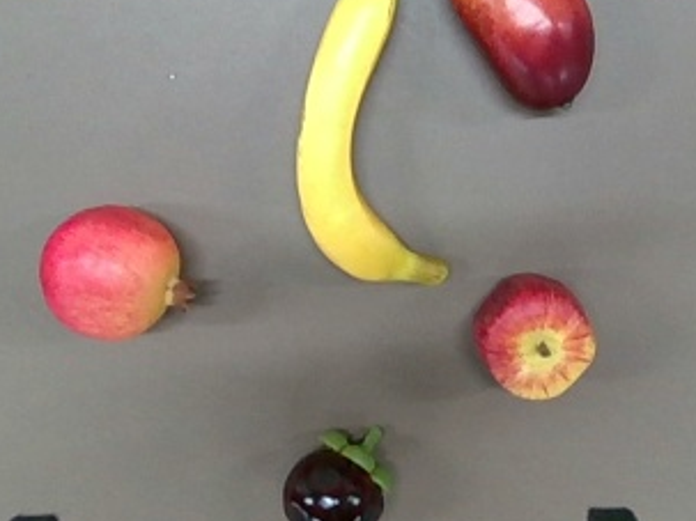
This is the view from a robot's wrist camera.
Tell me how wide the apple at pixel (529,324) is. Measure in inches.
2.5 in.
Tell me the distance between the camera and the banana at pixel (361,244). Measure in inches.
20.4 in.
